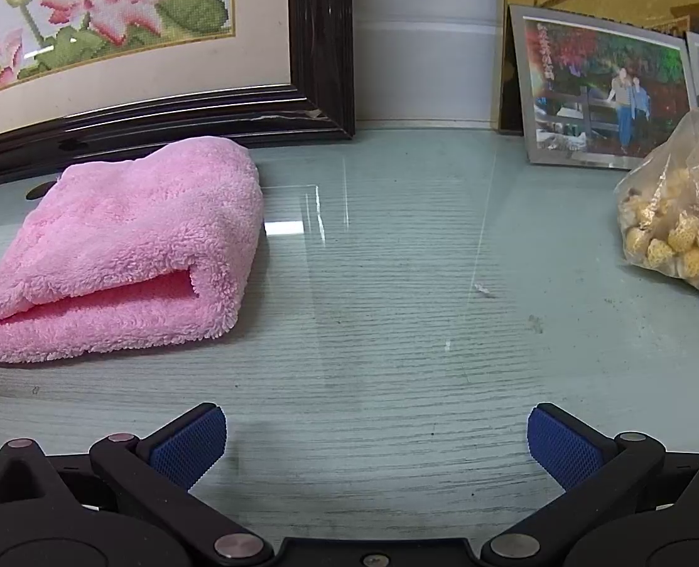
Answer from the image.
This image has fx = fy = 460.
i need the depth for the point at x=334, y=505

0.134 meters

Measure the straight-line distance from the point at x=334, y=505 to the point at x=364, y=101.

0.376 meters

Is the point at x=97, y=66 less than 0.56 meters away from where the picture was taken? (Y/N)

Y

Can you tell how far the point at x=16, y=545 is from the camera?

0.046 meters

